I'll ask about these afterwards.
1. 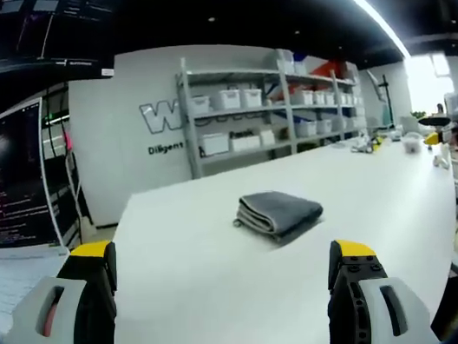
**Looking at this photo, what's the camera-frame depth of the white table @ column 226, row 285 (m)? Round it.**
0.3 meters.

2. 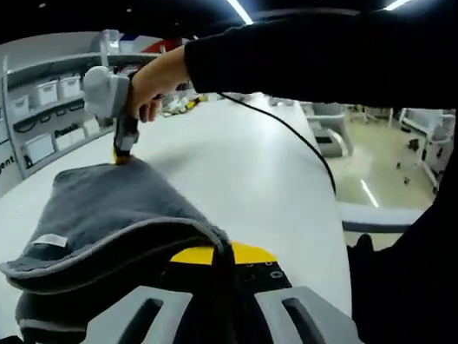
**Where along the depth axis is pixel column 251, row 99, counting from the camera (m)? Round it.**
1.1 meters.

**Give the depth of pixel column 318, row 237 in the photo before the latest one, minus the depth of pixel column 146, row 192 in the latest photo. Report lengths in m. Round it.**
0.2 meters.

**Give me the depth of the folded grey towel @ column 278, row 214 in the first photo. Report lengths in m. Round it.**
0.4 meters.

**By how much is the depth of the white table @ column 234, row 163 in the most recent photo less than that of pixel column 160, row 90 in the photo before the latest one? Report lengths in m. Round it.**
2.1 meters.

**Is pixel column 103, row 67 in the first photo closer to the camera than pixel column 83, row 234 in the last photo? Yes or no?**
No.

